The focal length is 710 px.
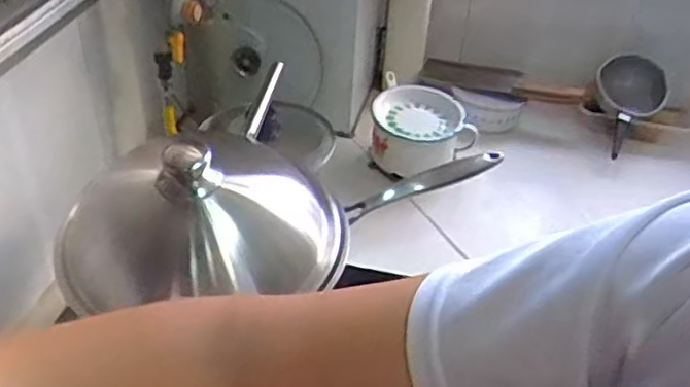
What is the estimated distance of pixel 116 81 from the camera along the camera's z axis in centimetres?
101.3

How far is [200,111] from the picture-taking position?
120.3 cm

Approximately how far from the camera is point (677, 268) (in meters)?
0.260

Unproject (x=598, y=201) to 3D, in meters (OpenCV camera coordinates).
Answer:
(0.435, 0.013, 1.217)

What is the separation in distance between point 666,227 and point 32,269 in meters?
0.824

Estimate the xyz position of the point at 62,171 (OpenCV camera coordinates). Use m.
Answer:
(-0.377, -0.030, 0.950)

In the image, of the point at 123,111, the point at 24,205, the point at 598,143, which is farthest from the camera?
the point at 598,143

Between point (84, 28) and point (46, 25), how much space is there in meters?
0.245

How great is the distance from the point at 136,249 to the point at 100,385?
16.31 inches

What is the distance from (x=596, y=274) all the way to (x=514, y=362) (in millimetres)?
48

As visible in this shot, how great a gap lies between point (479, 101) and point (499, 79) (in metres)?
0.091

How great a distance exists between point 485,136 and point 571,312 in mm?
1035

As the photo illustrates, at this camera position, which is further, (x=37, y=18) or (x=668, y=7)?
(x=668, y=7)

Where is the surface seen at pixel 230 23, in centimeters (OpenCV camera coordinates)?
(-18.1, -26.9, 112.2)

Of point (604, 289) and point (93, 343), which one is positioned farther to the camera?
point (93, 343)

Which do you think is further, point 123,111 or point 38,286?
point 123,111

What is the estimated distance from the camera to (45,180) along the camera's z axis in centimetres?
92.9

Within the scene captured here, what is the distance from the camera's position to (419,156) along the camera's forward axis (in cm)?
113.7

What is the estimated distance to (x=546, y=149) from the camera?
127.7 centimetres

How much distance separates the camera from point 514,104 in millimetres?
1291

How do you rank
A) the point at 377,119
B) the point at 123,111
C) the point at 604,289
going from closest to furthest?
the point at 604,289 < the point at 123,111 < the point at 377,119

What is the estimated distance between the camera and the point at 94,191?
740mm

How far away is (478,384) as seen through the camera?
291 millimetres
